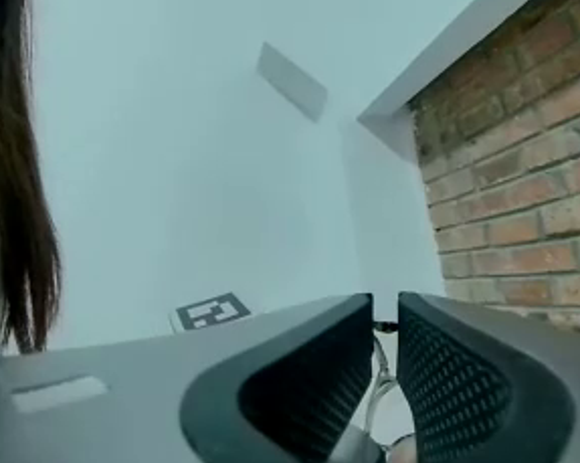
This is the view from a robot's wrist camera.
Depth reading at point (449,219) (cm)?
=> 64.1 cm
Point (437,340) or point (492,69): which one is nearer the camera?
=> Point (437,340)
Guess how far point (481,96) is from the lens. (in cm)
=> 47.6 cm
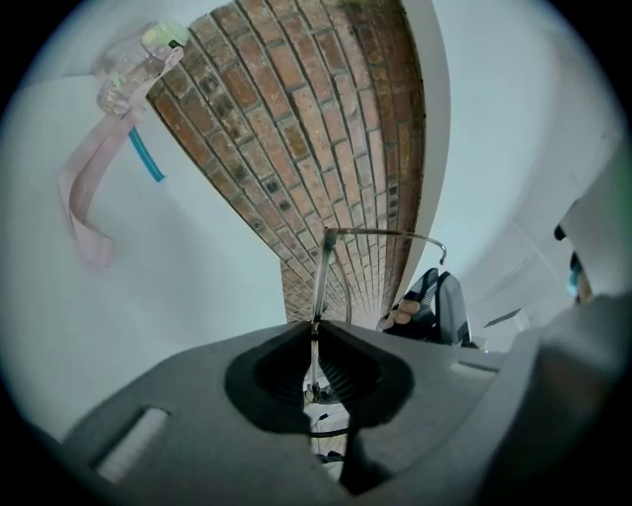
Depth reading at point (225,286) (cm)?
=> 30.5 cm
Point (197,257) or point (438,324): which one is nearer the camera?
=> Point (438,324)
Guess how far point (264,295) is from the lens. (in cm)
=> 43.8 cm
